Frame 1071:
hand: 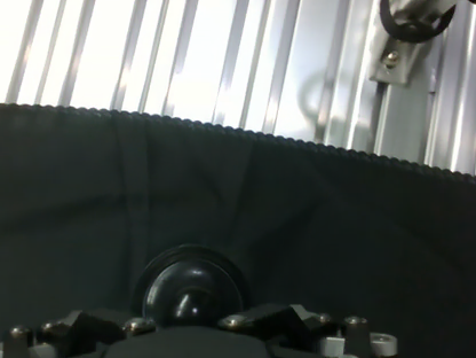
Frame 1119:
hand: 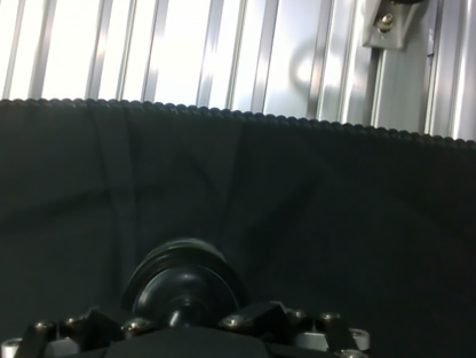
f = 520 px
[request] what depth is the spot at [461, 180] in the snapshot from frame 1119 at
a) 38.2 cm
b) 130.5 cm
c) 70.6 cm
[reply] a
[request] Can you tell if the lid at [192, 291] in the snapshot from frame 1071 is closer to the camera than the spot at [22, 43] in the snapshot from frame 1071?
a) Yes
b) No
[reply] a
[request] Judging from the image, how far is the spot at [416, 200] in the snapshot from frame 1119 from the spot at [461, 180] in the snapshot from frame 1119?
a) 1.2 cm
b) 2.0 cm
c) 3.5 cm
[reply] c
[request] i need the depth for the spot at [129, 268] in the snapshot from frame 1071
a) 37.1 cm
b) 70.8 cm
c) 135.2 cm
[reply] a
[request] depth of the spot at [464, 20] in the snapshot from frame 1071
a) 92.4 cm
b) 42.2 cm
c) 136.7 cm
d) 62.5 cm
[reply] b
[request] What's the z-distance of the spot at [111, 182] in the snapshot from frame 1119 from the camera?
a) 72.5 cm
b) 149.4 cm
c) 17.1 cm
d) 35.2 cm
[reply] d
